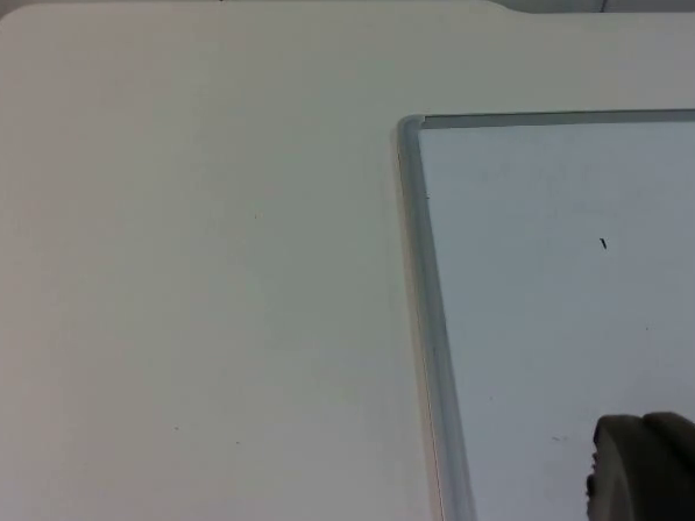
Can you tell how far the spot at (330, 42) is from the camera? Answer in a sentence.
From the viewpoint of this photo, the spot at (330, 42) is 0.678 metres away.
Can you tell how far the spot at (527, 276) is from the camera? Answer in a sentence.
From the viewpoint of this photo, the spot at (527, 276) is 0.489 metres away.
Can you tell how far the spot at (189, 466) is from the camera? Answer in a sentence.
From the viewpoint of this photo, the spot at (189, 466) is 0.397 metres away.
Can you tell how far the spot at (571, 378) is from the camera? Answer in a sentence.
From the viewpoint of this photo, the spot at (571, 378) is 0.435 metres away.
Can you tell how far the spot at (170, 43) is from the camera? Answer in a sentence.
From the viewpoint of this photo, the spot at (170, 43) is 0.667 metres away.
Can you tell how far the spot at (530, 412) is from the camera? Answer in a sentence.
From the viewpoint of this photo, the spot at (530, 412) is 0.420 metres away.
